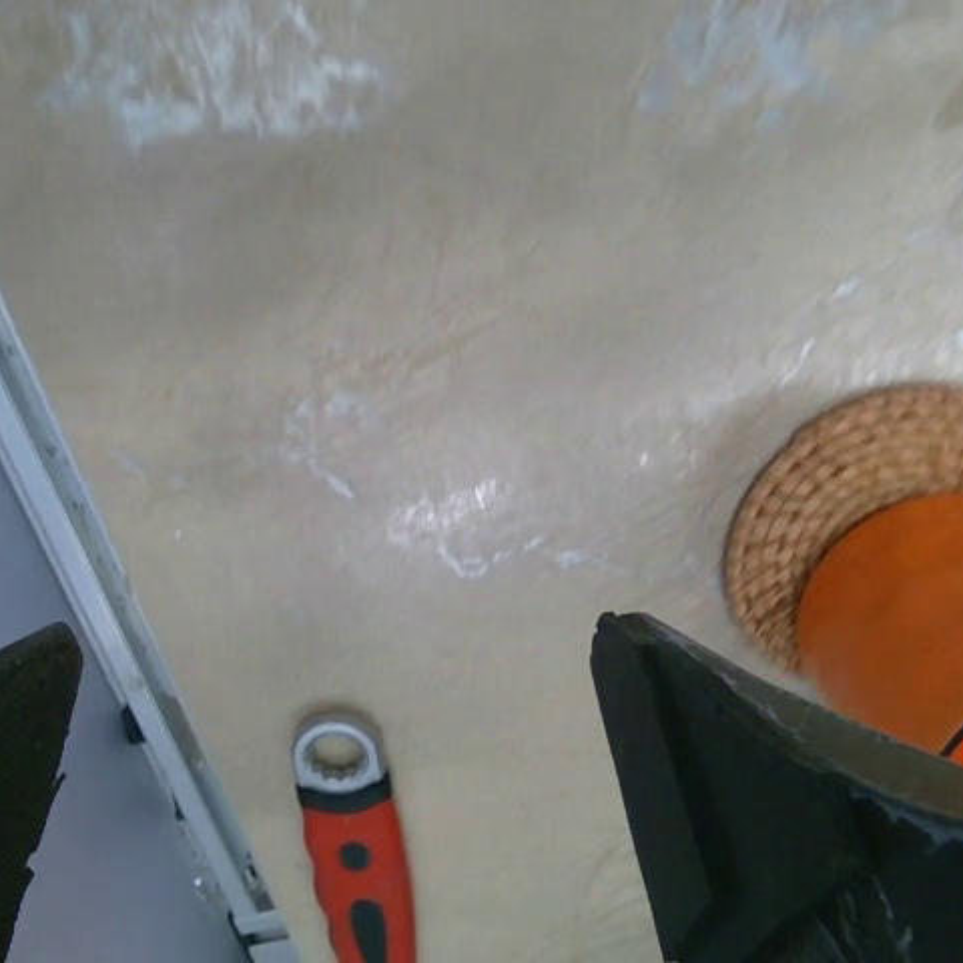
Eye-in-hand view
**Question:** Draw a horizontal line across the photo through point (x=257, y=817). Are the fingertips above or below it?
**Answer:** Above

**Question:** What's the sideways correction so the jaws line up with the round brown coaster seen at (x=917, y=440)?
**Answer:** Right by 16.6 cm

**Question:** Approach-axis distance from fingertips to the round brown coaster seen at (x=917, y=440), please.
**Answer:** 10.4 cm

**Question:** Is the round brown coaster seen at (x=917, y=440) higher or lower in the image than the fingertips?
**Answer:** Higher

